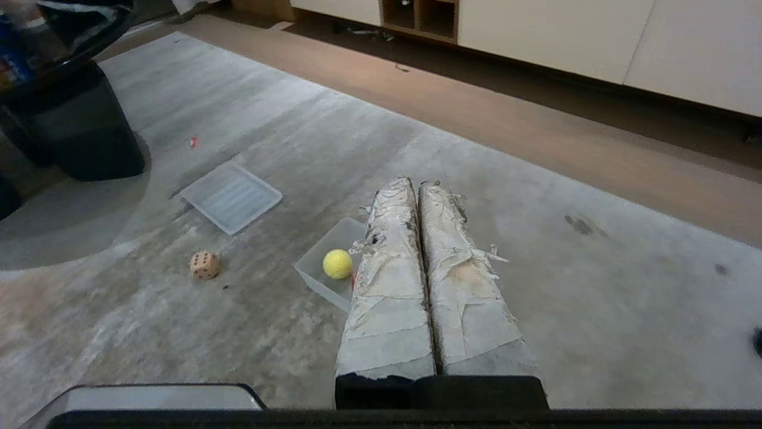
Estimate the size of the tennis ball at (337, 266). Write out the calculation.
Real size ≈ 6.8 cm
Edges: (337, 249), (337, 279)
Apparent size = 279 − 249 = 30 px
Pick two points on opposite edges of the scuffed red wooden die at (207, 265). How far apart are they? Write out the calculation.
Real size ≈ 7.0 cm
Edges: (190, 265), (219, 265)
Apparent size = 219 − 190 = 29 px
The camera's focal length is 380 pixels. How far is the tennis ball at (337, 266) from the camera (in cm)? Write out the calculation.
Distance = focal length × real size / apparent size = 380 × 6.8 / 30 = 86.1 cm
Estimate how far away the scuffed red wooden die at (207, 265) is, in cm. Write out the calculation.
Distance = focal length × real size / apparent size = 380 × 7.0 / 29 = 91.7 cm
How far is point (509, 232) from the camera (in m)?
0.952
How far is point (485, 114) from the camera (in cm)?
133.6
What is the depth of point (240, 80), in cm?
165.8
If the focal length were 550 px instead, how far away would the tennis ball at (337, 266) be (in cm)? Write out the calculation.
Distance = focal length × real size / apparent size = 550 × 6.8 / 30 = 124.7 cm
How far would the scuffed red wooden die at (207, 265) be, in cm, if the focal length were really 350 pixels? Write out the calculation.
Distance = focal length × real size / apparent size = 350 × 7.0 / 29 = 84.5 cm
